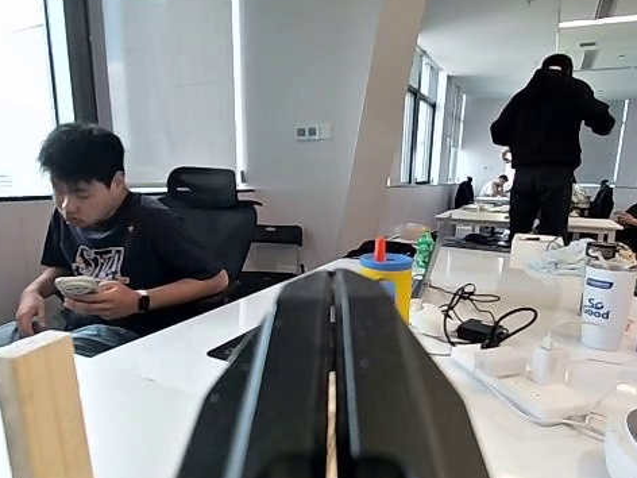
distance camera to point [386, 258]:
642 millimetres.
point [487, 399] camera depth:
620 millimetres.
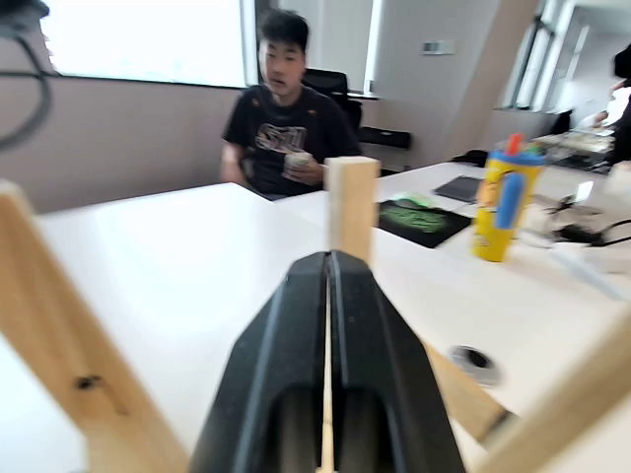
distance camera to point [434, 257]:
608 millimetres.
point [273, 304] camera depth:
70 millimetres.
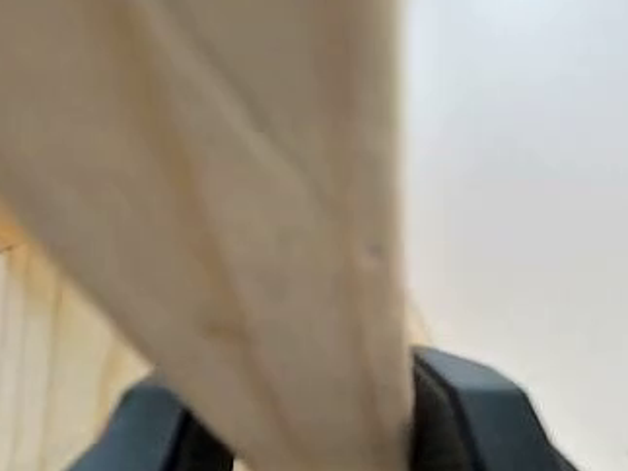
distance camera to point [61, 172]:
47 millimetres.
point [255, 49] camera depth:
45 millimetres.
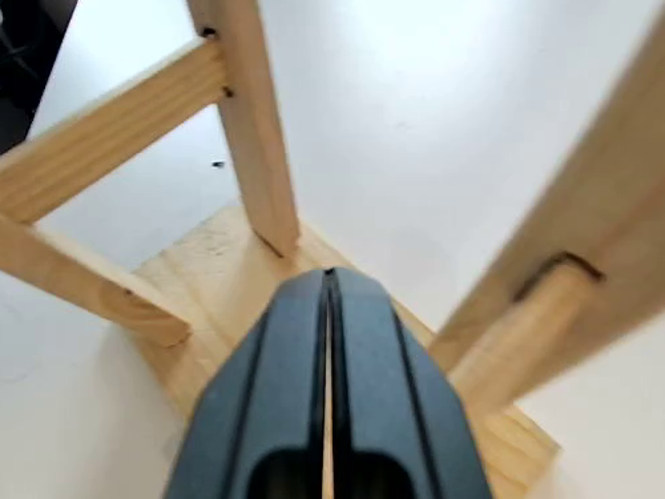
distance camera to point [76, 117]:
145 millimetres.
point [31, 201] camera depth:
145 millimetres.
